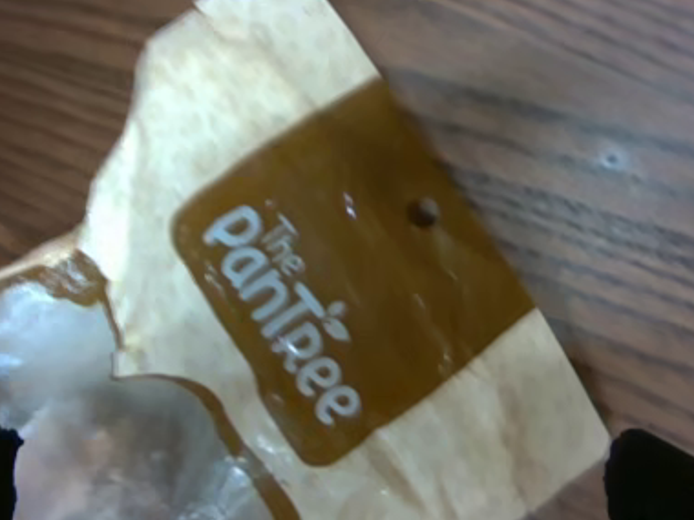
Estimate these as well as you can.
From where this photo was taken, how far away is pixel <161, 205>? Answer: 14.2 centimetres
Distance of pixel <530, 309> from the lens? Answer: 14.3 centimetres
Need depth of pixel <17, 373> from the camera. Answer: 17.0 centimetres
Is it the case that pixel <236, 272> lies farther from the camera than pixel <477, 57>? Answer: no
Pixel <134, 480> is less than 8 centimetres from camera, true? Answer: no
How far off is pixel <194, 103> from whoever took this picture? Answer: 14.1 centimetres
